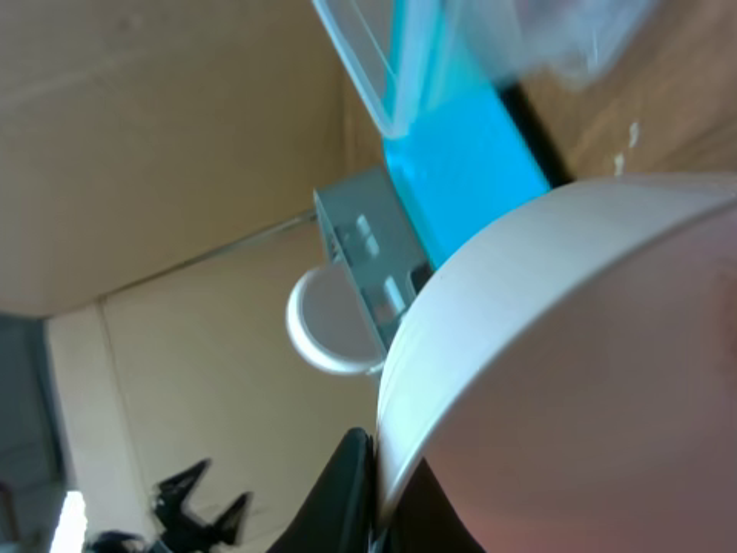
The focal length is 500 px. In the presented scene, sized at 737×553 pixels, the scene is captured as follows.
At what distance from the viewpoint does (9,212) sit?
0.683m

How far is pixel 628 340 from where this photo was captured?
0.402 feet

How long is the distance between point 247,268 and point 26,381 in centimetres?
208.5

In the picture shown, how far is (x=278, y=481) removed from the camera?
1.027 meters

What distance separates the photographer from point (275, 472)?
1030 millimetres

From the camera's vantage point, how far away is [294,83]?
734 millimetres

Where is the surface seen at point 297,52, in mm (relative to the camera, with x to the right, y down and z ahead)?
(-98, -307, 683)

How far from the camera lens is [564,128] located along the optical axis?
0.272 m

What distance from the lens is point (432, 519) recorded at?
61mm

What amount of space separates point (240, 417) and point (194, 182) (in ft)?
1.636

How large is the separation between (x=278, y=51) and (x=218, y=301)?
23.25 inches

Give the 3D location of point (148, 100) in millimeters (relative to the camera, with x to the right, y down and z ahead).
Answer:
(-280, -223, 633)

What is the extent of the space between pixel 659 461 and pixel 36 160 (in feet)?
2.382

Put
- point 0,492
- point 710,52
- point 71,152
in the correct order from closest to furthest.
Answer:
point 710,52, point 71,152, point 0,492

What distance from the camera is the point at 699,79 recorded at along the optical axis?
0.595 ft

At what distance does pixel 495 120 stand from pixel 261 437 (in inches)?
34.84

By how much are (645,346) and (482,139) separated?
0.906ft

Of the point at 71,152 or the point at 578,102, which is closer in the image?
the point at 578,102

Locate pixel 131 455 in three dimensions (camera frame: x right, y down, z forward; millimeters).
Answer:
(-474, 358, 999)

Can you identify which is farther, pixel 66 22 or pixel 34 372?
pixel 34 372

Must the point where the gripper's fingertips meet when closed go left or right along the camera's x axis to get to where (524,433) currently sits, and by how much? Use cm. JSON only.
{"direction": "right", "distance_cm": 3.9}

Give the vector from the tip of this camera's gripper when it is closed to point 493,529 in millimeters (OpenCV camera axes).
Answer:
(30, 29, 30)

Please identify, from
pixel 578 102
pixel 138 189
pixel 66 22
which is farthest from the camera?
pixel 138 189

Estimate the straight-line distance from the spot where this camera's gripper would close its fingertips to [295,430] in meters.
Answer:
1.014

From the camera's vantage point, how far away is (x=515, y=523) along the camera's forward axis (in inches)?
4.99

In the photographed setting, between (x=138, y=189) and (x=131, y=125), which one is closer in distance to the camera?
(x=131, y=125)

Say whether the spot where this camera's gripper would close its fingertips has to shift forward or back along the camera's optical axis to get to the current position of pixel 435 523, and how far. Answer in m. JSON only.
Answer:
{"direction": "back", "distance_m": 0.034}
